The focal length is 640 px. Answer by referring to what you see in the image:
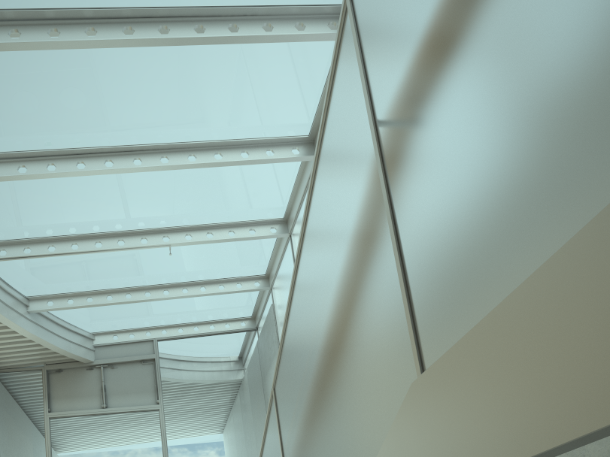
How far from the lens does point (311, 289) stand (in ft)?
7.20

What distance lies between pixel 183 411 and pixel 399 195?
1047 centimetres

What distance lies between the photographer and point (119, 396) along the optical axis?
437 inches

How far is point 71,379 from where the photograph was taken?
1110 centimetres

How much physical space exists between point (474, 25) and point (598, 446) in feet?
8.24

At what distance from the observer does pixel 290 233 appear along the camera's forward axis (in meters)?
9.41

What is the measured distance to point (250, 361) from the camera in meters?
11.9

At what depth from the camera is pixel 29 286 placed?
9607 mm

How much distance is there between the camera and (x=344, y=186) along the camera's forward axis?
1.85 metres

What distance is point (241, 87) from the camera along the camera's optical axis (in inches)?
281

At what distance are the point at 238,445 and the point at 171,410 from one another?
136cm

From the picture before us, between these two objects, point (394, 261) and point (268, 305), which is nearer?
point (394, 261)

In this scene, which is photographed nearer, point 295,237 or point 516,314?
point 516,314

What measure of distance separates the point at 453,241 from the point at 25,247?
8312mm

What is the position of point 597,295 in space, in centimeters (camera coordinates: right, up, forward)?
(35, -8, 80)

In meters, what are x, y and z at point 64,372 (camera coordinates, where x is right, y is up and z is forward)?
(-4.32, -2.45, 11.15)

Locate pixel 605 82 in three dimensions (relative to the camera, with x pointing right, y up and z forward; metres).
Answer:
(0.35, 0.16, 0.87)

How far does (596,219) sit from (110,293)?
397 inches

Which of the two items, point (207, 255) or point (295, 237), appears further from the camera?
point (207, 255)

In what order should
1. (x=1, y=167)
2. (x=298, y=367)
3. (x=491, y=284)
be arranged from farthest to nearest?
(x=1, y=167)
(x=298, y=367)
(x=491, y=284)

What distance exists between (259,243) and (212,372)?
10.1 ft

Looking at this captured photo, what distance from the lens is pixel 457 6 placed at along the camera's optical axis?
49.3 inches

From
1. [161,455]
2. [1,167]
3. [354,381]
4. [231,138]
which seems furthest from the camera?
[161,455]
